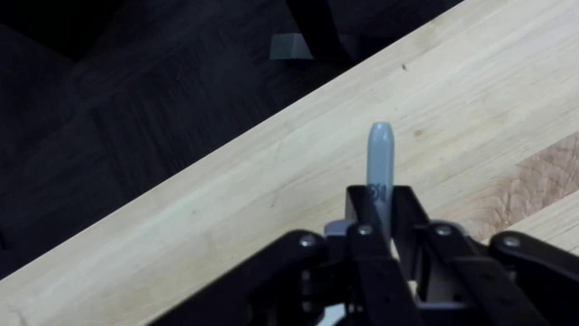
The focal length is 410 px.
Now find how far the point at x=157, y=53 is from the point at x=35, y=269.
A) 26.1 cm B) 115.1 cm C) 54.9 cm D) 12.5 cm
B
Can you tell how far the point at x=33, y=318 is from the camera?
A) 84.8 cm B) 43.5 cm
B
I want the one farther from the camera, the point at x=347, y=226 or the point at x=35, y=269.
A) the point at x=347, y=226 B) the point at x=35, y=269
B
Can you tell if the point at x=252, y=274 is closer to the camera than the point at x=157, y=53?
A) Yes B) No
A
